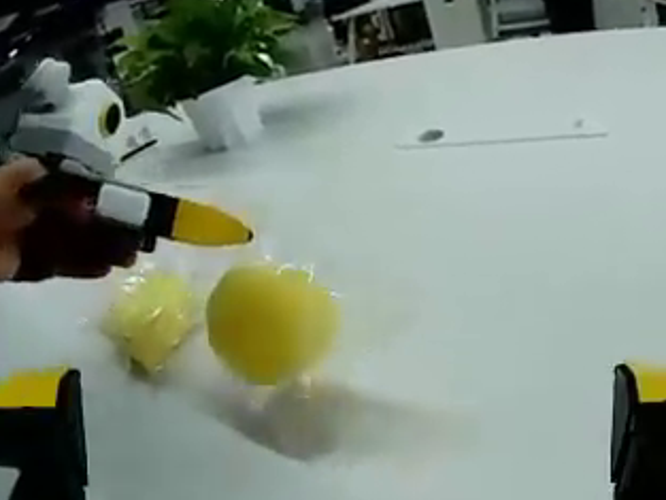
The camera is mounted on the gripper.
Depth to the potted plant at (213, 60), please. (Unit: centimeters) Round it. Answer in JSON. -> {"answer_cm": 76}
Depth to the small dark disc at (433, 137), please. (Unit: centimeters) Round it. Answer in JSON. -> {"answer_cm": 62}
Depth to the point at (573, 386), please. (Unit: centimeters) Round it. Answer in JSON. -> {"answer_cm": 24}
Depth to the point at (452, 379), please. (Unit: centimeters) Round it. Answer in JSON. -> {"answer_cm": 28}
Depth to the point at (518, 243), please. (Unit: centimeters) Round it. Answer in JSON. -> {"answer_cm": 37}
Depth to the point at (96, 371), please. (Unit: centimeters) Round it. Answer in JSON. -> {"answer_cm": 40}
